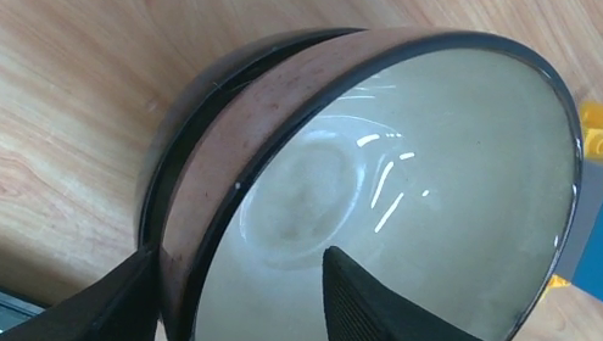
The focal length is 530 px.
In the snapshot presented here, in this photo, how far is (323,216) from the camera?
18.3 centimetres

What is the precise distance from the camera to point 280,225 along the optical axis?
0.576 ft

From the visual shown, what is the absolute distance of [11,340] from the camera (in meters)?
0.073

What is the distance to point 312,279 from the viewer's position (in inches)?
7.24

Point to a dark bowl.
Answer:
[162, 163]

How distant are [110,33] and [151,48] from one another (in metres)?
0.016

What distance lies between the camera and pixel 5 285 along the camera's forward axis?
0.632 feet

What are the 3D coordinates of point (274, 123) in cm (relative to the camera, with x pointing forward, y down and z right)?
(11.1, -1.0, -0.6)

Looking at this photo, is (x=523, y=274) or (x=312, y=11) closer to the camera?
(x=523, y=274)

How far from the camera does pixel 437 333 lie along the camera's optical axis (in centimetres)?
8.6

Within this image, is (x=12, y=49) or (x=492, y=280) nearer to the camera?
(x=12, y=49)

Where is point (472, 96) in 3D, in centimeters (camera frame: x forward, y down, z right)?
(16.2, -2.2, 5.0)

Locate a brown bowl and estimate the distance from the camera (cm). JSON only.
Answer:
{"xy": [400, 217], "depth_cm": 19.0}

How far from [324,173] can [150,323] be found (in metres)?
0.079

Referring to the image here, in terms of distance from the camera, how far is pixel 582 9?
29.0 cm

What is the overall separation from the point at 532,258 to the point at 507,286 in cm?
1.3

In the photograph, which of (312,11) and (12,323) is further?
(312,11)

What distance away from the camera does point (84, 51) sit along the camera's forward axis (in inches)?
7.07

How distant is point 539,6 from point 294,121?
216 millimetres
